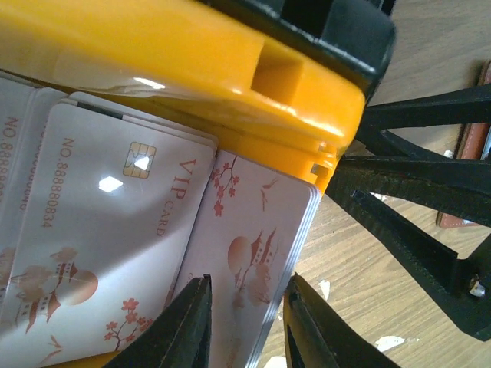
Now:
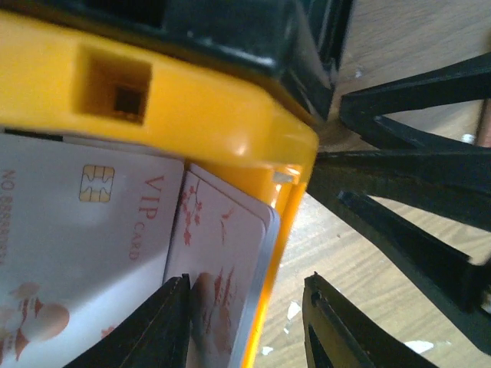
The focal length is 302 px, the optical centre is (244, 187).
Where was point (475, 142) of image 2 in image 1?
[453, 158]
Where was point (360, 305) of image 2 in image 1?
[346, 299]
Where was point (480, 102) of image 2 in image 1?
[460, 123]
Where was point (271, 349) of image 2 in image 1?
hidden
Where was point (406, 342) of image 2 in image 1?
[381, 338]
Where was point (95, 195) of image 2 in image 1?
[136, 171]
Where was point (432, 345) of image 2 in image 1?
[403, 340]
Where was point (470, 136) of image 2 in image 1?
[450, 152]
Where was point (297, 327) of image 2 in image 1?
hidden
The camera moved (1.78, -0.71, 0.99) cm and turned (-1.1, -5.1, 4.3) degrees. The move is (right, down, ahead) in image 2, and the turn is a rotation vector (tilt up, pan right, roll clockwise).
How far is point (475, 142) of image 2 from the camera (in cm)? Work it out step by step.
In image 1: (453, 158)
Lens distortion: small
With the camera's turn undone = (453, 158) rotated by (1.1, 5.1, -4.3) degrees = (493, 132)
Disparity in x = 493 - 475 = 18 px
Pixels from centre = 493 - 244 = 249 px
Depth = (focal length * move right - pixels from centre * move ahead) / disparity = (302 * 1.78 - 249 * 0.99) / 18 = (537.56 - 246.51) / 18 = 291.05 / 18 = 16.2 cm
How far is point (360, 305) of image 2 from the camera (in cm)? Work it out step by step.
In image 1: (346, 299)
Lens distortion: small
With the camera's turn undone = (346, 299) rotated by (1.1, 5.1, -4.3) degrees = (384, 287)
Disparity in x = 384 - 360 = 24 px
Pixels from centre = 384 - 244 = 140 px
Depth = (focal length * move right - pixels from centre * move ahead) / disparity = (302 * 1.78 - 140 * 0.99) / 24 = (537.56 - 138.6) / 24 = 398.96 / 24 = 16.6 cm
